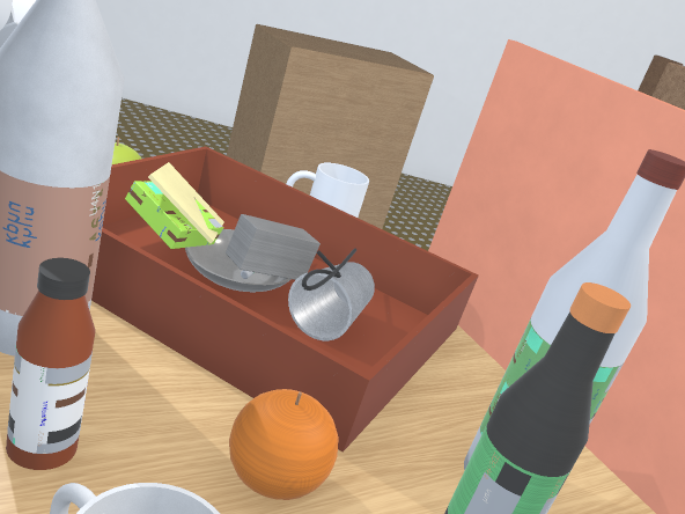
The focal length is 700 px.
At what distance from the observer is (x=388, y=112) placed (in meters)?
2.61

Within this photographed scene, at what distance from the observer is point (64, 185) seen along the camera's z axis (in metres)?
0.51

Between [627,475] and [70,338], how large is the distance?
0.80 metres

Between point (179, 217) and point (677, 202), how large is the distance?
620 mm

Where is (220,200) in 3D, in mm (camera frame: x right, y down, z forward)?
(-164, -75, 939)

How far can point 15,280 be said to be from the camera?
540 mm

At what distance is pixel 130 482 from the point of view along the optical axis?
48.7cm

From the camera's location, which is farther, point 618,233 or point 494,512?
point 618,233

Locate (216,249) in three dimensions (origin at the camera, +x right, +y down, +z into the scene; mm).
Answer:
(-147, -9, 815)

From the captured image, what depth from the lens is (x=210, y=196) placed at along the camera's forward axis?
94.5 cm

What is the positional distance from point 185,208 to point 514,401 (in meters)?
0.43

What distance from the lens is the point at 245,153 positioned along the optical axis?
2577 mm

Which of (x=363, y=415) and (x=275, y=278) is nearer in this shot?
(x=363, y=415)

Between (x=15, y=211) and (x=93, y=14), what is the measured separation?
0.504ft

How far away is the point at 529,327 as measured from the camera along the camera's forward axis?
55.0 cm

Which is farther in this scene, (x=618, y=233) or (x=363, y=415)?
(x=363, y=415)

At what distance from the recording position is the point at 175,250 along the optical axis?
2.639 feet
